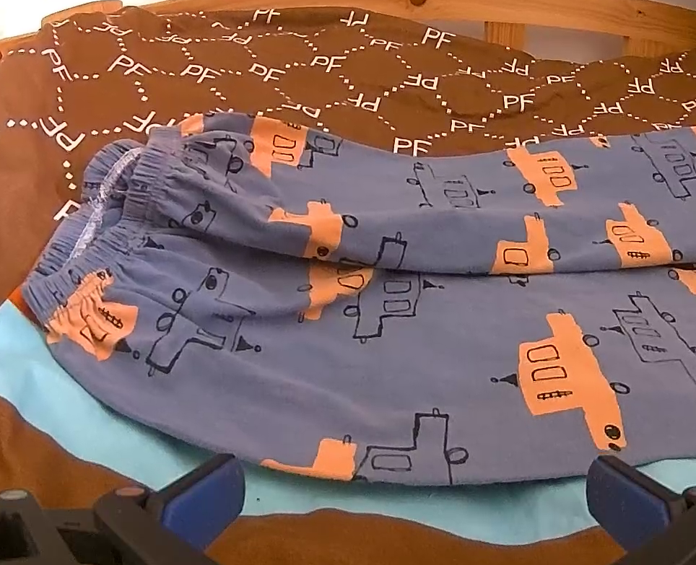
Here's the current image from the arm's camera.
What depth would a depth sensor at the camera report for the surface at (315, 123)? Answer: About 43.2 centimeters
Could you estimate how far the surface at (634, 186) is from the camera? Answer: About 36.6 centimeters
Give me the depth of the surface at (385, 231). Answer: About 29.8 centimeters
How much distance separates the camera from the surface at (401, 130)? Answer: About 46.7 centimeters
depth of the surface at (343, 475) Answer: About 19.0 centimeters
